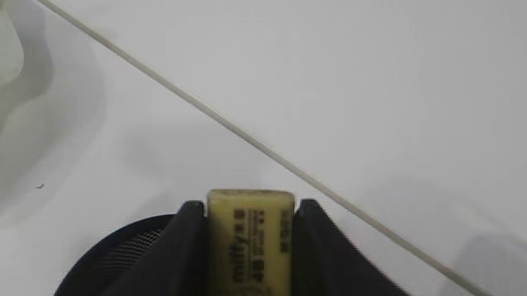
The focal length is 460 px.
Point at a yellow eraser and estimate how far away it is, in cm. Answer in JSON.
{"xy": [249, 258], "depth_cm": 11.0}
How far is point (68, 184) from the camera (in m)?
0.284
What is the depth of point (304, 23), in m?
0.422
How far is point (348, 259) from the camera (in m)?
0.087
